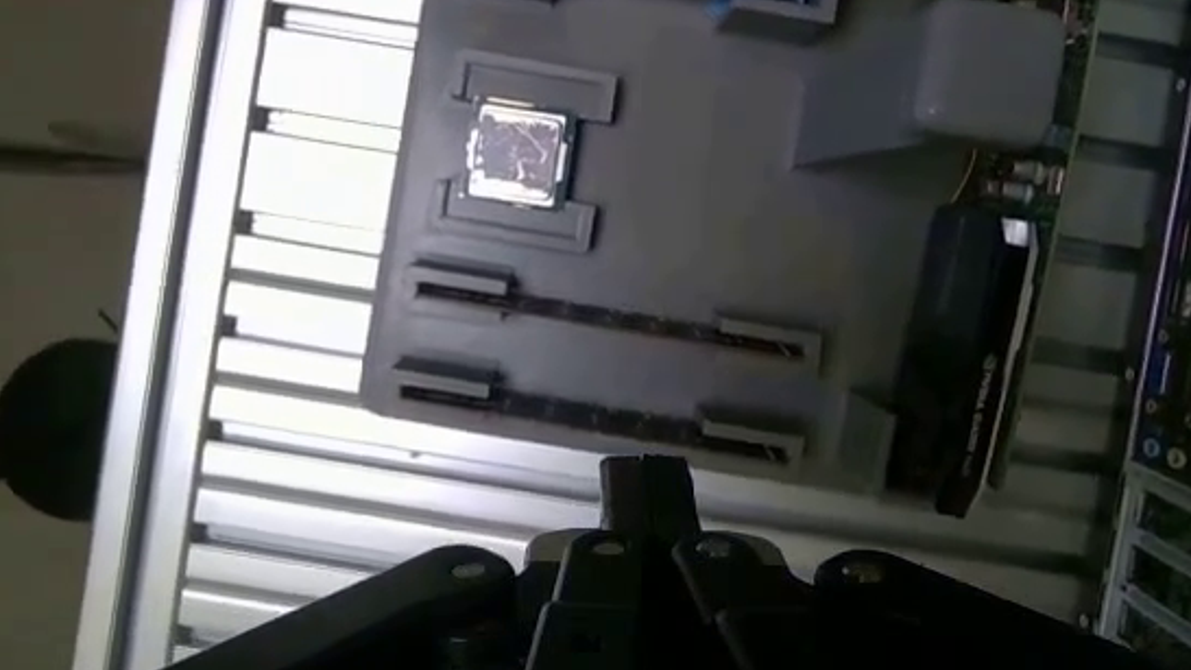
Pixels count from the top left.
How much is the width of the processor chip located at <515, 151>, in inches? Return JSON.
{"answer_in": 1.4}
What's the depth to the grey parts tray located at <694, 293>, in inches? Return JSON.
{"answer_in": 12.5}
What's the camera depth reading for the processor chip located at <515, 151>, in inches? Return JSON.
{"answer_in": 12.0}
